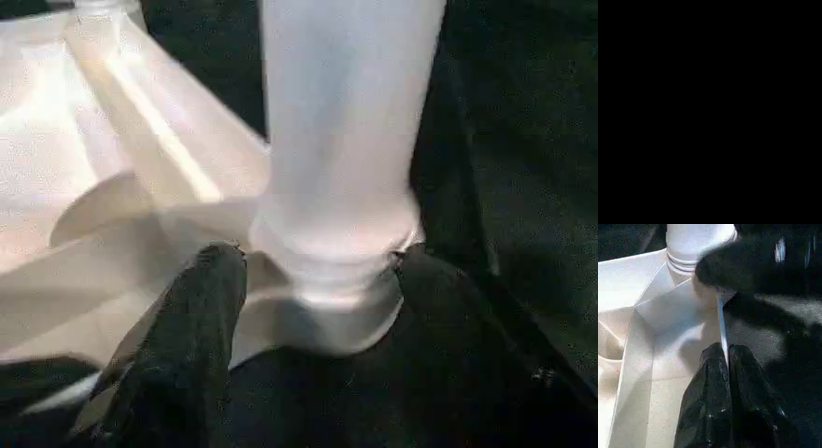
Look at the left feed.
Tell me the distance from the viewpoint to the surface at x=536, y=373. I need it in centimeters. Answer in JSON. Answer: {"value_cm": 6.2}
